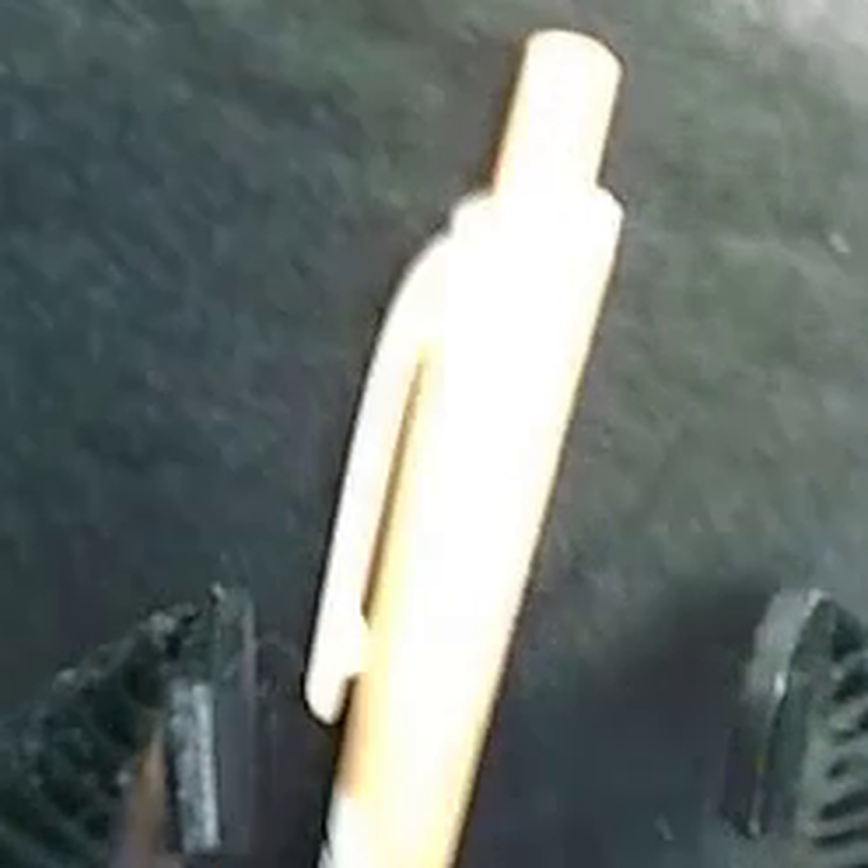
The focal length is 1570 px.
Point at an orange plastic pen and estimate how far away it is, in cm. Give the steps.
Pixel: (439, 596)
Endpoints: (316, 621), (502, 669)
Span in pixels = √((502 − 316)² + (669 − 621)²) = 192 px
True span ≈ 1.6 cm
Distance = focal length × true span / span in pixels = 1570 × 1.6 / 192 = 13.1 cm
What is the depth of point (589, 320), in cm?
11.8
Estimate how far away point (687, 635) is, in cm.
13.4
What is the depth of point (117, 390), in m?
0.124
